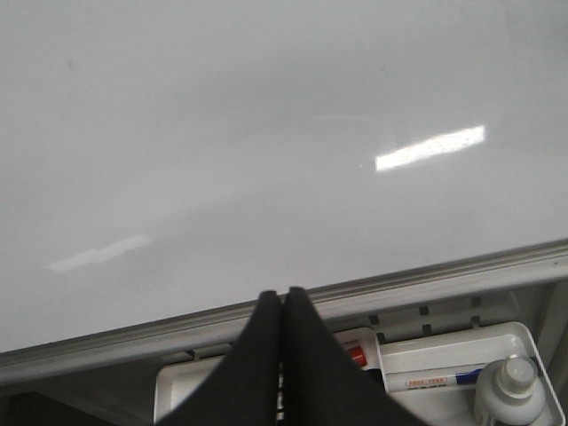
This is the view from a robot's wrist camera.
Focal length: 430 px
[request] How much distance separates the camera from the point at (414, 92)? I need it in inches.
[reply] 8.6 inches
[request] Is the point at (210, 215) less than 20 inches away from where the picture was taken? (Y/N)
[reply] Y
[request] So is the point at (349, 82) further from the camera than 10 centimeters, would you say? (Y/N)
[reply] Y
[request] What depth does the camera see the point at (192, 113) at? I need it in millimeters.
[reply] 240 millimeters
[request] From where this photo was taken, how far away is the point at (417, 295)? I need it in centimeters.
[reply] 22.7 centimeters
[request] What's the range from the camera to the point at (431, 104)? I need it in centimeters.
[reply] 21.8 centimeters
